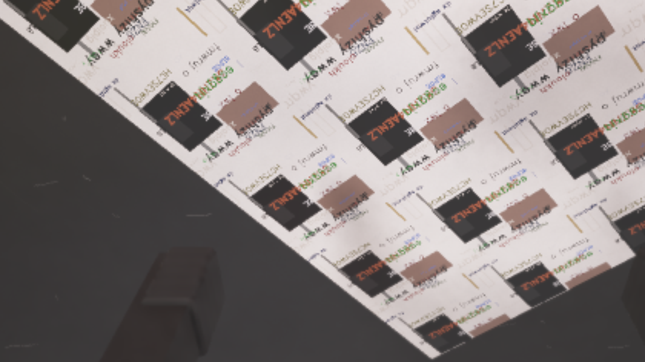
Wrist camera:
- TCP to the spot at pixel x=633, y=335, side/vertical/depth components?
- right by 11.7 cm, down by 13.5 cm and forward by 9.1 cm
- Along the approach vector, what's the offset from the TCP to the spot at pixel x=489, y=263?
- 9.0 cm
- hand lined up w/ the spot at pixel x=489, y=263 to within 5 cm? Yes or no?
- no
